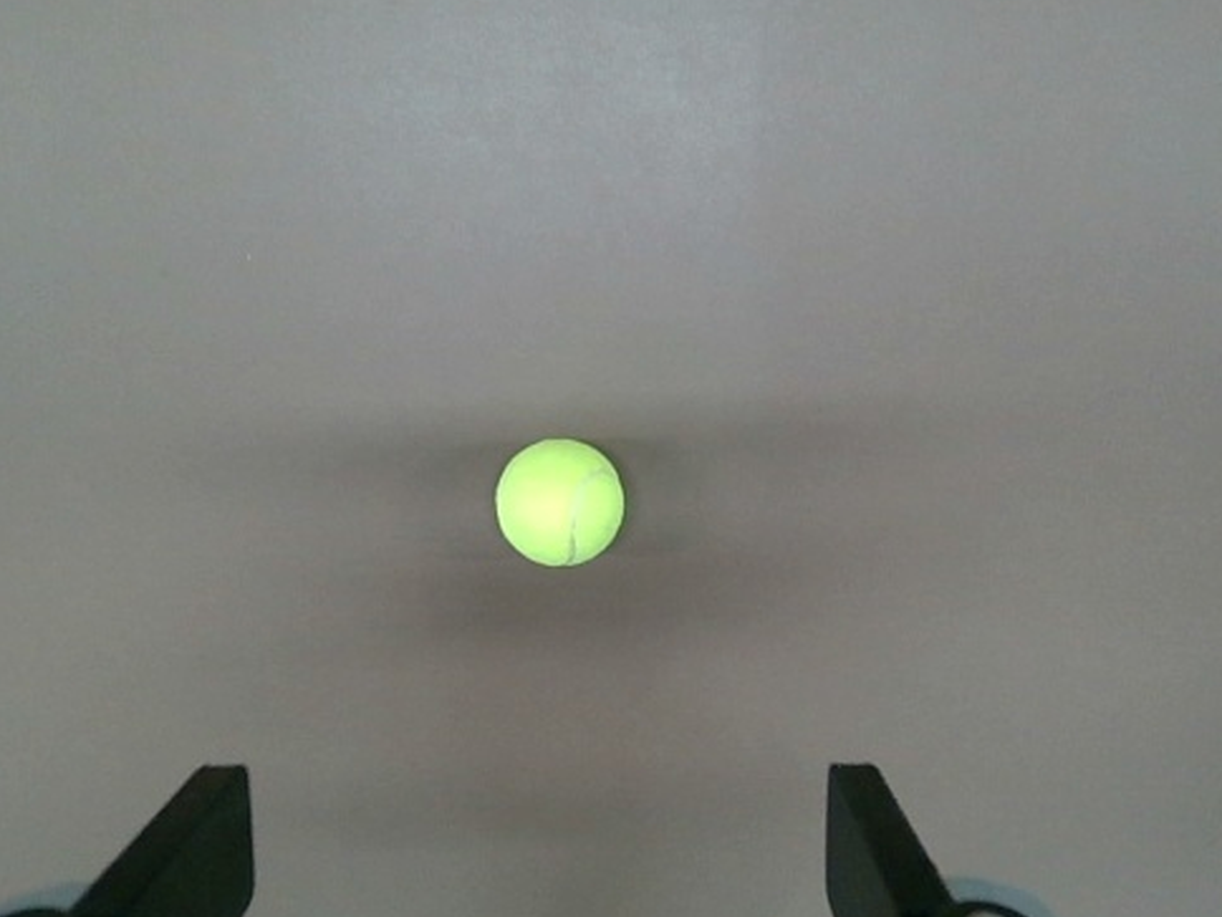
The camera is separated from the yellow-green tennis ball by forty-six centimetres.
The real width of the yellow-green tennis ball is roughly six centimetres.
